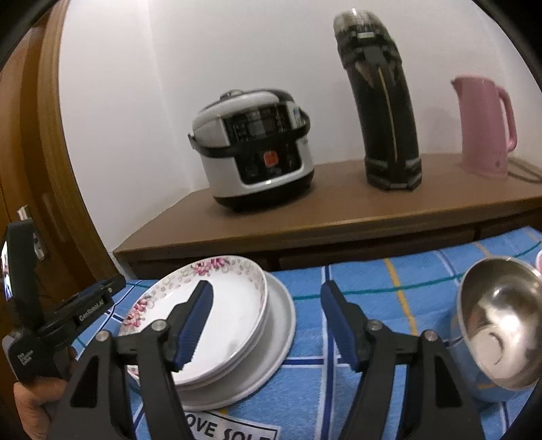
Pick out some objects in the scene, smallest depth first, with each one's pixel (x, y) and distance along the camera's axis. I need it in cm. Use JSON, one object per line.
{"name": "white round plate", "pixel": [258, 366], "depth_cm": 15.0}
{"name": "white floral plate", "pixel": [236, 314], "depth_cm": 20.8}
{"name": "white rice cooker", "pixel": [252, 146], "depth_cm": 29.4}

